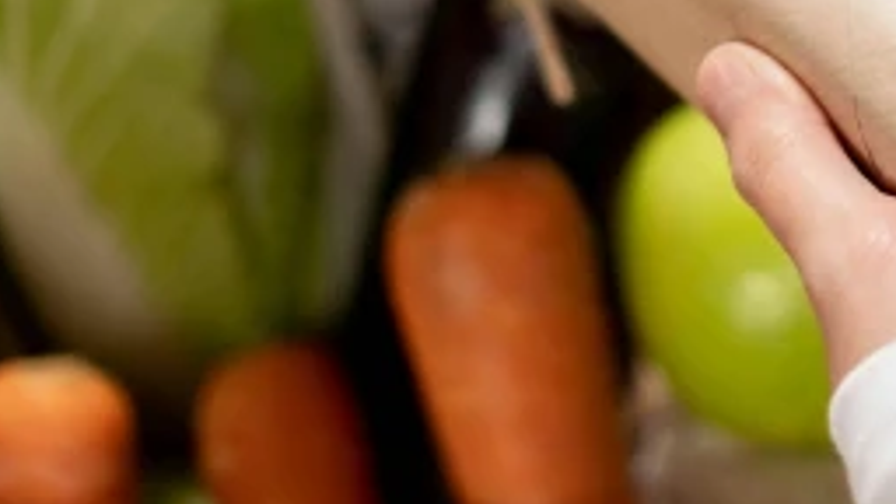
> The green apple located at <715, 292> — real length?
69 mm
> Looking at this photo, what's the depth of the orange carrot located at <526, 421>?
686 mm
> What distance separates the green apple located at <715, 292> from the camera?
706 mm
